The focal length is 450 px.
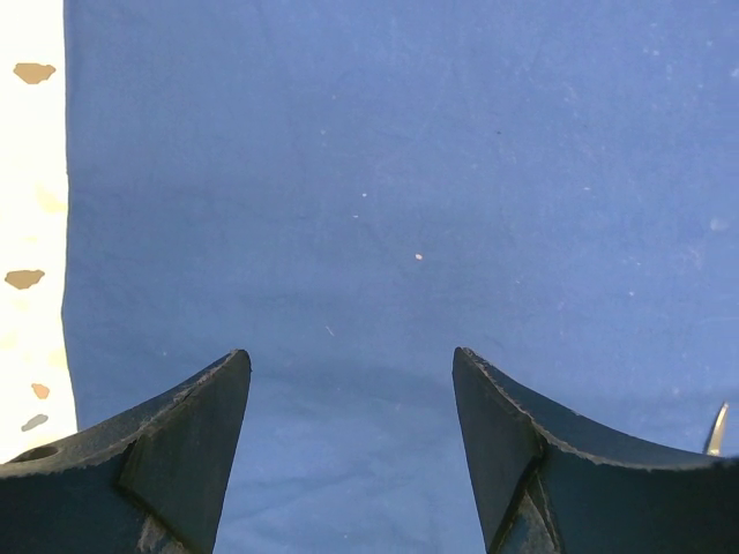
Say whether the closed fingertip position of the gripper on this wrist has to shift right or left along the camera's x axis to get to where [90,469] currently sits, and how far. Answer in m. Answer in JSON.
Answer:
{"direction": "left", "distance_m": 0.033}

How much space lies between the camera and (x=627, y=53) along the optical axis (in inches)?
10.80

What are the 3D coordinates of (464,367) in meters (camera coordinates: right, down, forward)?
(0.026, 0.025, 0.131)

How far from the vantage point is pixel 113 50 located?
0.737ft

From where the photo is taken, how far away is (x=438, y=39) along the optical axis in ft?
0.828

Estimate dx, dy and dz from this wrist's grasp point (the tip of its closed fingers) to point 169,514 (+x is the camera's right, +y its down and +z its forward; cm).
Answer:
(-3.3, 2.1, -6.1)

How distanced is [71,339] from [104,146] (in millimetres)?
105

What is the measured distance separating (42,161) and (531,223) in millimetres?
276

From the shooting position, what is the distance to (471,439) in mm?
124

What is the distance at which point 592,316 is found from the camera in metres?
0.296

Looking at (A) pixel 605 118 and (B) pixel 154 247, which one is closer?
(B) pixel 154 247

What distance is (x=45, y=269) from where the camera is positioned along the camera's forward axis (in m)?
0.242

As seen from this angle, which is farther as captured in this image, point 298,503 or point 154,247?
point 298,503

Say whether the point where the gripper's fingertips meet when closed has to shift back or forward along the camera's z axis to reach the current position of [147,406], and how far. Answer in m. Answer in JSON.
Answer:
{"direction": "back", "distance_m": 0.052}

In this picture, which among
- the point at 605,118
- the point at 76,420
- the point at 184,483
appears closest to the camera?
the point at 184,483

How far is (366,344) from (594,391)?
16.3 centimetres

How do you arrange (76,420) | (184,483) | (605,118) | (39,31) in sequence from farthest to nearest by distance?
(605,118), (76,420), (39,31), (184,483)

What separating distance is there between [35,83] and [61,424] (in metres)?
0.187

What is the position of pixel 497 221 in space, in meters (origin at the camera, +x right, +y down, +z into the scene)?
(0.073, -0.037, 0.275)

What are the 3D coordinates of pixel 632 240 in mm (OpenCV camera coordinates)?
(168, -26, 294)

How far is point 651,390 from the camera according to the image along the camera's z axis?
31.4 cm

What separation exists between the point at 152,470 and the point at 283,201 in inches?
7.36

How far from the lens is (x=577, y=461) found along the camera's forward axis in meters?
0.062

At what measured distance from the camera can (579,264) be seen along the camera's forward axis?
0.290m

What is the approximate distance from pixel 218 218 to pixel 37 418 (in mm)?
158

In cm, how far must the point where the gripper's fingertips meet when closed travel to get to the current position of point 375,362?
12.9

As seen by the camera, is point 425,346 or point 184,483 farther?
point 425,346
